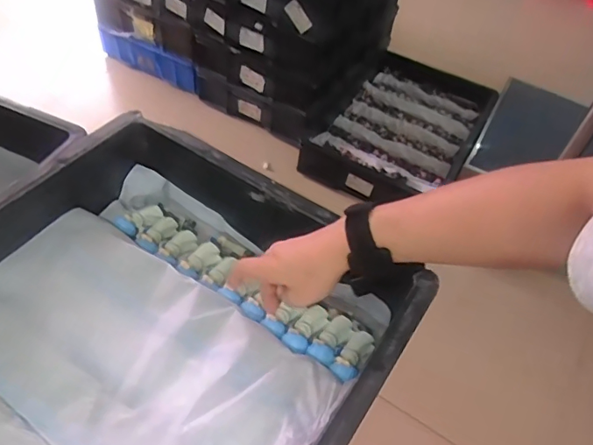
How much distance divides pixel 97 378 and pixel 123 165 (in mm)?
283

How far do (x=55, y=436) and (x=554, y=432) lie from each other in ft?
2.92

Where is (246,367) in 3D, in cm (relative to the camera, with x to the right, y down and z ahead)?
(-4.5, 13.2, 46.1)

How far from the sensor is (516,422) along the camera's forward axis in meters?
0.98

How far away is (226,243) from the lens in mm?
616

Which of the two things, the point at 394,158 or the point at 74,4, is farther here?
the point at 74,4

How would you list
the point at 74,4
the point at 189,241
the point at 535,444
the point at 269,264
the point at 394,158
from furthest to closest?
the point at 74,4 → the point at 394,158 → the point at 535,444 → the point at 189,241 → the point at 269,264

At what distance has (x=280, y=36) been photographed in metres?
1.30

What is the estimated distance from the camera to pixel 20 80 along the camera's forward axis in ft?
5.56

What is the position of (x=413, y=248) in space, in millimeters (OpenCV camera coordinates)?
(92, 20, 402)

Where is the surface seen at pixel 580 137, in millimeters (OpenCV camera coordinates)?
(557, -166, 1016)

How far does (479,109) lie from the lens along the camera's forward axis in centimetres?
154.7

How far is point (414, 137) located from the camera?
1.46 metres

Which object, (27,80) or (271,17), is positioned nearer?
(271,17)

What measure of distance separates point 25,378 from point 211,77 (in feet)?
3.92

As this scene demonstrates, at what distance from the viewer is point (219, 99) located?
1535 millimetres

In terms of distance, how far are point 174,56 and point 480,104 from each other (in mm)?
933

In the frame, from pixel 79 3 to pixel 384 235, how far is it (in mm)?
1797

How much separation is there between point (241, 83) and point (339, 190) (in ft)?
1.39

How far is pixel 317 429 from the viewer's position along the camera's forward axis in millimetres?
424

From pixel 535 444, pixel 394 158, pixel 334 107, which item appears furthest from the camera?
pixel 334 107

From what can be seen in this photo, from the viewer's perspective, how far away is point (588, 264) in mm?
259

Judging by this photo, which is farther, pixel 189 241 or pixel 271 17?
pixel 271 17
